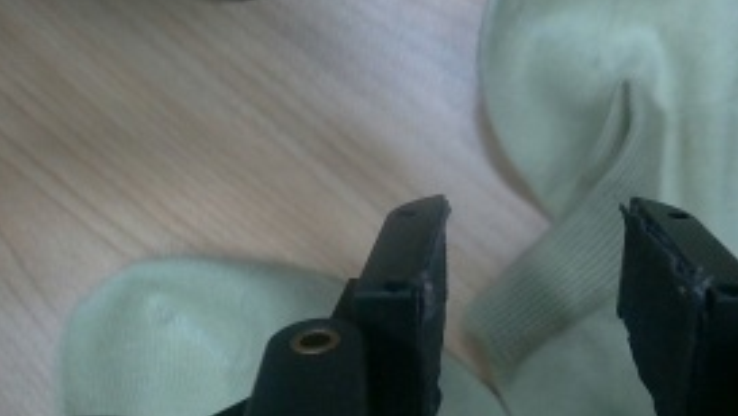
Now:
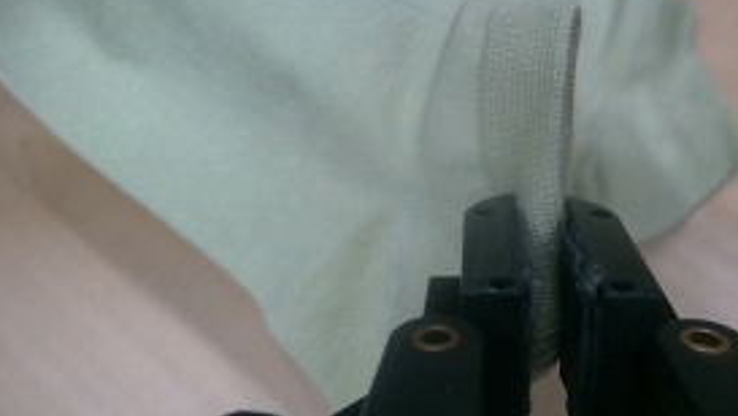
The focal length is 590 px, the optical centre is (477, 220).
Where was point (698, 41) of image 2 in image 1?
out of view
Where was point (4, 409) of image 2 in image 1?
out of view
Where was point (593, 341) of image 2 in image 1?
on the gripper
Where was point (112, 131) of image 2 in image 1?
out of view
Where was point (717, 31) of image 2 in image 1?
out of view
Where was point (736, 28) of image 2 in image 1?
out of view
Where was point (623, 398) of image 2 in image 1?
on the gripper
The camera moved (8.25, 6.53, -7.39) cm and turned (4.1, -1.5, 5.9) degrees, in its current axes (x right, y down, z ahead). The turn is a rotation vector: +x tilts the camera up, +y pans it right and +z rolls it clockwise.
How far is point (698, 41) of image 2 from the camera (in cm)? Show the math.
Match in image 1: out of view, so can't triangulate
Depth by eye ≈ 20.9 cm
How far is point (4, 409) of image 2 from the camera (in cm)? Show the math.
Match in image 1: out of view, so can't triangulate
Depth by eye ≈ 17.1 cm
